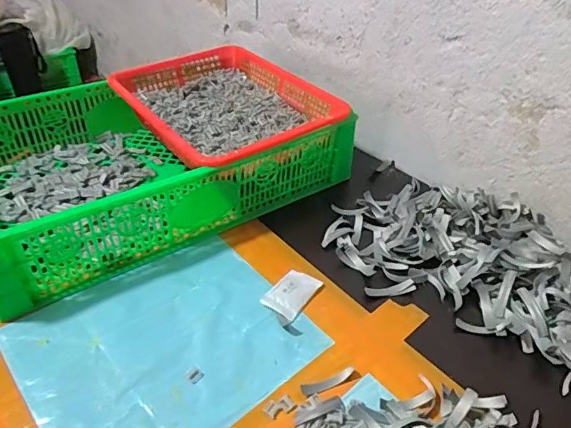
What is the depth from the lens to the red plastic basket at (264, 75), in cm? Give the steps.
Opposite edges: (107, 78), (351, 111)
True size parallel to the image plane ≈ 34.9 cm
Apparent size = √((351 - 107)² + (111 - 78)²) = 246 px
Focal length ≈ 470 px
Depth = focal length × true size / apparent size = 470 × 34.9 / 246 = 66.7 cm
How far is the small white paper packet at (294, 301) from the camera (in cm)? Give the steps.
Opposite edges: (279, 321), (321, 281)
True size parallel to the image plane ≈ 6.2 cm
Apparent size = √((321 - 279)² + (321 - 281)²) = 58 px
Depth = focal length × true size / apparent size = 470 × 6.2 / 58 = 50.2 cm
